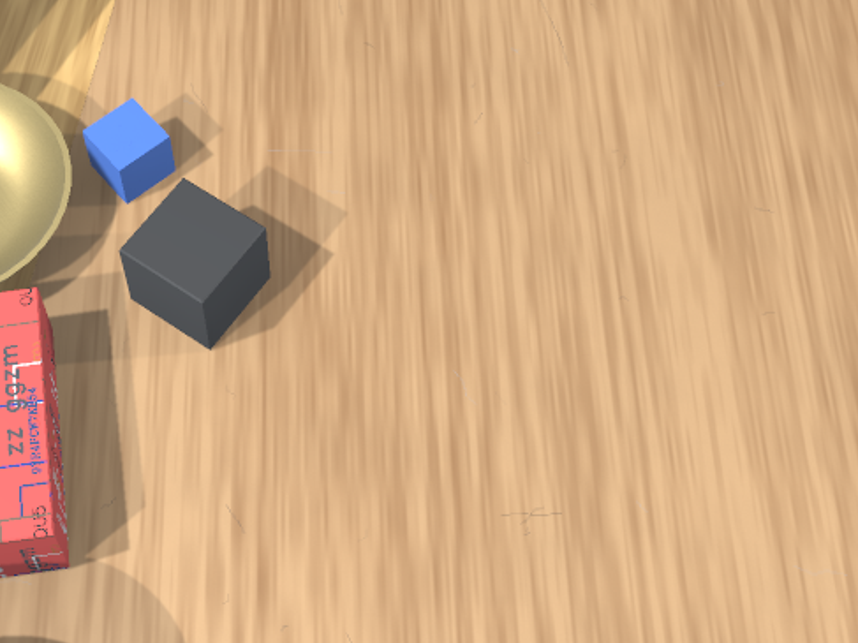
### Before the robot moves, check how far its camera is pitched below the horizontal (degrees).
About 62 deg

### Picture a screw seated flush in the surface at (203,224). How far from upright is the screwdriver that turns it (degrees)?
About 0 deg

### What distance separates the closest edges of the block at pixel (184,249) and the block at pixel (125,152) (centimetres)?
About 3.2 cm

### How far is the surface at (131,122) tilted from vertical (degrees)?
About 90 deg

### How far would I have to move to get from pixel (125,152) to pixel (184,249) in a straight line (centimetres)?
About 7.3 cm

